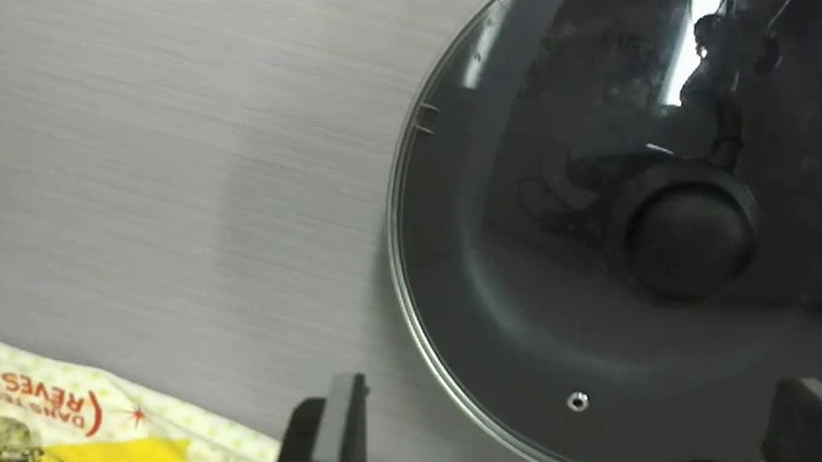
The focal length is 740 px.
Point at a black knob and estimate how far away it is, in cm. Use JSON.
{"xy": [690, 236], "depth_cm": 26.7}
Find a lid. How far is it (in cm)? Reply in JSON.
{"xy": [694, 195], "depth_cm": 26.8}
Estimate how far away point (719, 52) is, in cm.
31.7
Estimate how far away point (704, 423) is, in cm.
40.0
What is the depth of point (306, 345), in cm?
48.1
